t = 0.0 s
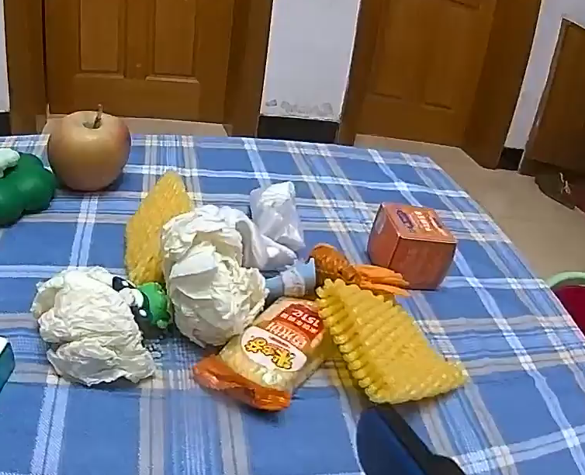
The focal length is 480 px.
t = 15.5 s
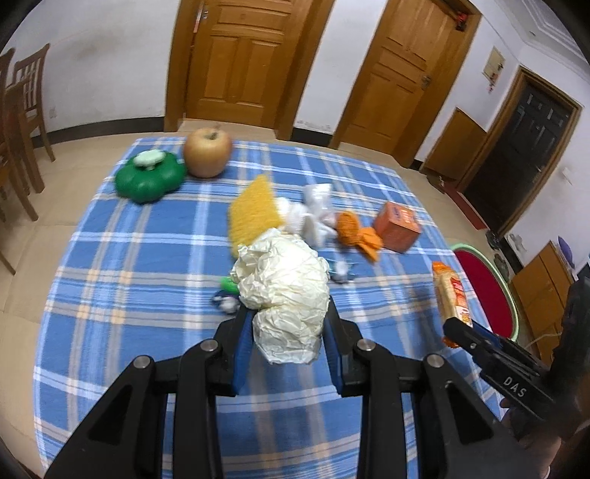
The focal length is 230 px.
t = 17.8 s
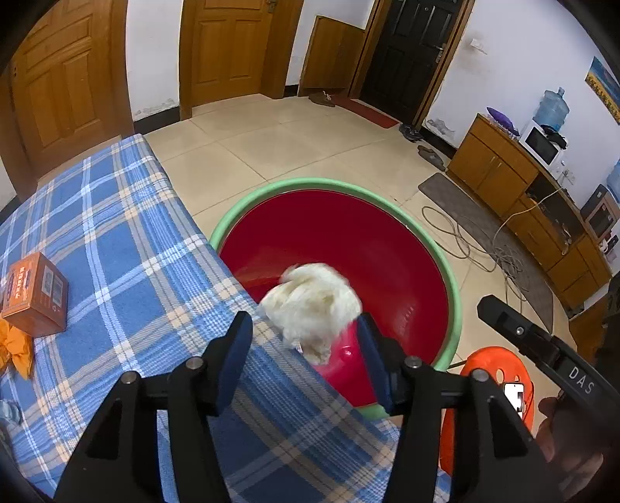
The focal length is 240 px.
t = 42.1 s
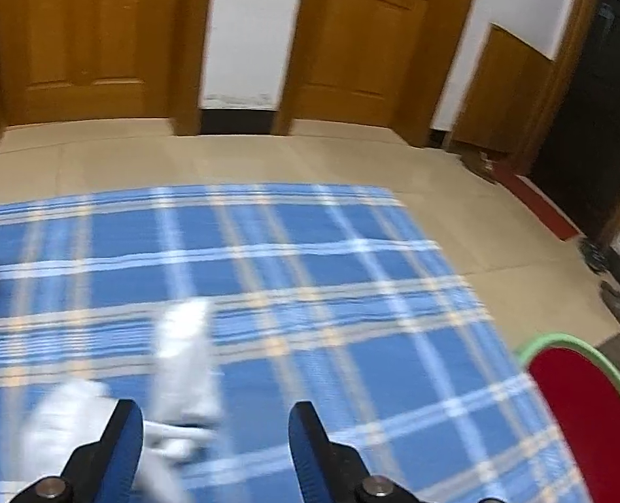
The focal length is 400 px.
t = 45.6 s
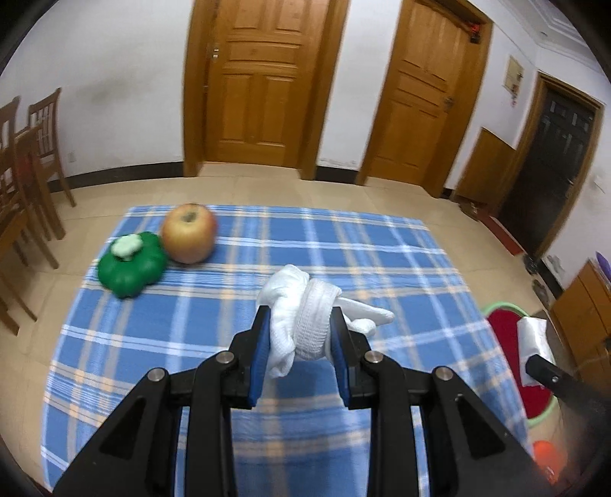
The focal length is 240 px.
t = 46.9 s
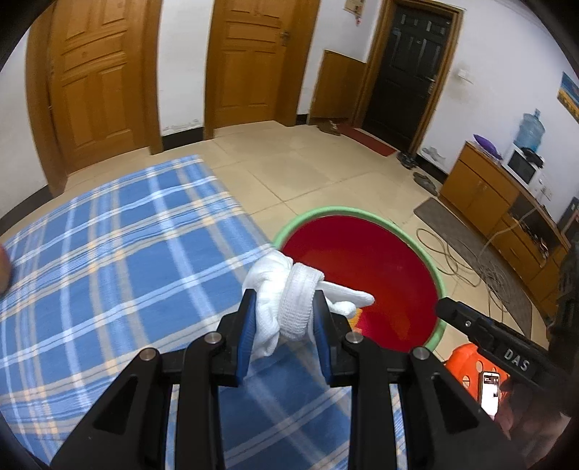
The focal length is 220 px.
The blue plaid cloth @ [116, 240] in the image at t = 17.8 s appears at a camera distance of 152 mm.
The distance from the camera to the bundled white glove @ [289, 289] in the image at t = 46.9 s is 112 mm.
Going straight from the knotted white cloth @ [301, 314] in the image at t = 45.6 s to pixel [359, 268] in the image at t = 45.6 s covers 204 mm.
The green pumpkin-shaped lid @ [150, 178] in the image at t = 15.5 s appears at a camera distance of 224 mm.
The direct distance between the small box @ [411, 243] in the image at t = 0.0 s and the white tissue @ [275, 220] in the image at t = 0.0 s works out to 96 mm.
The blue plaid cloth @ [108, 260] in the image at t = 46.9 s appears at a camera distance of 186 mm.
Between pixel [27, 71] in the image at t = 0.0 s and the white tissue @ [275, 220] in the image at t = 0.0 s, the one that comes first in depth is the white tissue @ [275, 220] in the image at t = 0.0 s.
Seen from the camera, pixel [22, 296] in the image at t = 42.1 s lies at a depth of 204 mm.
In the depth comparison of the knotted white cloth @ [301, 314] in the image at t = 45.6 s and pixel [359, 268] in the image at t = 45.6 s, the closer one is the knotted white cloth @ [301, 314] in the image at t = 45.6 s.
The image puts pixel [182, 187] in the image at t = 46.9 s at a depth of 286 mm.
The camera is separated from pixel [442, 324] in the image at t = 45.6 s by 246 mm.
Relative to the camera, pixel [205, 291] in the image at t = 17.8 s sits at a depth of 148 mm.
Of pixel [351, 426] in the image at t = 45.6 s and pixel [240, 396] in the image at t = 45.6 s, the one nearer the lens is pixel [240, 396] in the image at t = 45.6 s.
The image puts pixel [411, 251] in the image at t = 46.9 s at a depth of 306 mm.
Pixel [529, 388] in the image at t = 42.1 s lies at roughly 268 mm from the camera.
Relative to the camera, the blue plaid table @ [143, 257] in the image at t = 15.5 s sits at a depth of 185 mm.
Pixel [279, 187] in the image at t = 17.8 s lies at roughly 244 mm from the camera.
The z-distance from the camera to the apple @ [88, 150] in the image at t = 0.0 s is 341 mm.
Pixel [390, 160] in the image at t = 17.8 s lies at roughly 1466 mm from the camera.
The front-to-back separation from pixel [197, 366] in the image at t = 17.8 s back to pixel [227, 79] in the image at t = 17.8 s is 1436 mm.
